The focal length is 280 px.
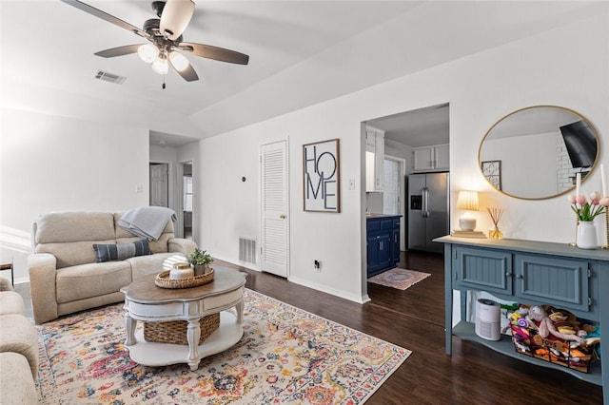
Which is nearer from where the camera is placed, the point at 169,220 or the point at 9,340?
the point at 9,340

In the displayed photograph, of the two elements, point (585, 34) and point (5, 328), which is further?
point (585, 34)

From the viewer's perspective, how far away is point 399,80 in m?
2.89

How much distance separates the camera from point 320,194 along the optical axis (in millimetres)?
3701

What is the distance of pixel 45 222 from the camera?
3.21 metres

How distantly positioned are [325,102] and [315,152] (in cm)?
66

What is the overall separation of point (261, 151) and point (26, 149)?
10.9 ft

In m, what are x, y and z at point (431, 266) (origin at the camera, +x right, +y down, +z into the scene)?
(2.25, 1.14, 4.90)

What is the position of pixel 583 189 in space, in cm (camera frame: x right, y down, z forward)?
(195, -9, 194)

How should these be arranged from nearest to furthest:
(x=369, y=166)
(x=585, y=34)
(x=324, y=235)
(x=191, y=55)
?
(x=585, y=34)
(x=191, y=55)
(x=324, y=235)
(x=369, y=166)

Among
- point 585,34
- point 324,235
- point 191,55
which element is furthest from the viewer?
point 324,235

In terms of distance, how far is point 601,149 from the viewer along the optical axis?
186 cm

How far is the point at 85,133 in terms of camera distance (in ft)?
14.6

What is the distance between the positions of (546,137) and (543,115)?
17 centimetres

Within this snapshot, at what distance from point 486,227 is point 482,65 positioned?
138 centimetres

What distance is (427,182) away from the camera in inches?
236

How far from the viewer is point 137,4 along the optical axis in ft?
6.89

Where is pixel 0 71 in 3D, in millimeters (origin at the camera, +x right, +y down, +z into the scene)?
(-3497, -1505, 3189)

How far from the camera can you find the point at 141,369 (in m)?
1.97

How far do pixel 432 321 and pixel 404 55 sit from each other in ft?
8.42

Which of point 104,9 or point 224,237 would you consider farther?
point 224,237

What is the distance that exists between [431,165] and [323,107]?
3791 millimetres

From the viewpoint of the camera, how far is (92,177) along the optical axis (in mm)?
4520
